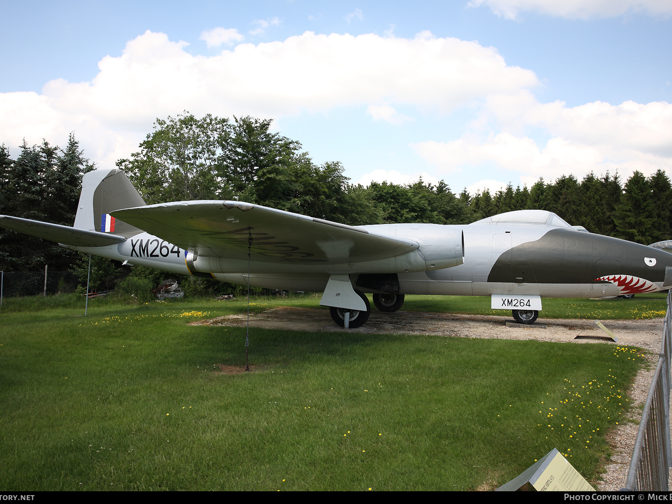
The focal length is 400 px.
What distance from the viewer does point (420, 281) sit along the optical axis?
34.8ft

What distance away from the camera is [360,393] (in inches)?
206

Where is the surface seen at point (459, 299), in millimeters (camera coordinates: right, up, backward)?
(5387, -2085, -17533)

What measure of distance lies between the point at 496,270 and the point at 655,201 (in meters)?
38.3

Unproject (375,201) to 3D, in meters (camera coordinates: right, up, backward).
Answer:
(3.46, 4.39, -35.07)

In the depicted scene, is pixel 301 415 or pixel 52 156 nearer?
pixel 301 415

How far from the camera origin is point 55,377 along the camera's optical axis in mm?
5948

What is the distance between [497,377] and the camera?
5749 mm

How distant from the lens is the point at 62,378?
5.91 meters

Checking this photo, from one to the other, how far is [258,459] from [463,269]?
7.76m

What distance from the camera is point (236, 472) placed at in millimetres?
3333

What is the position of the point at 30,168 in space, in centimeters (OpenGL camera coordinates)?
(-1550, 422, -2033)

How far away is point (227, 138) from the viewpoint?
885 inches

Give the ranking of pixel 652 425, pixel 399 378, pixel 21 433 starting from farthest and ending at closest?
pixel 399 378
pixel 21 433
pixel 652 425

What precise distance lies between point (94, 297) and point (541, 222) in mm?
16043

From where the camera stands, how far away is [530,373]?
19.4ft

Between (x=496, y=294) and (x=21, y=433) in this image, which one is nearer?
(x=21, y=433)

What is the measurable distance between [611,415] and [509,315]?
8543 mm

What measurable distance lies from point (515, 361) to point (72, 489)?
19.8ft

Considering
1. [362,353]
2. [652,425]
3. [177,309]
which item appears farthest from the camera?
[177,309]

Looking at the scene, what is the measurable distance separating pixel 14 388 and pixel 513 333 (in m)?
9.29

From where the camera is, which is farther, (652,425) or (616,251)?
(616,251)

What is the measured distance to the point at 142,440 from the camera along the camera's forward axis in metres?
3.93
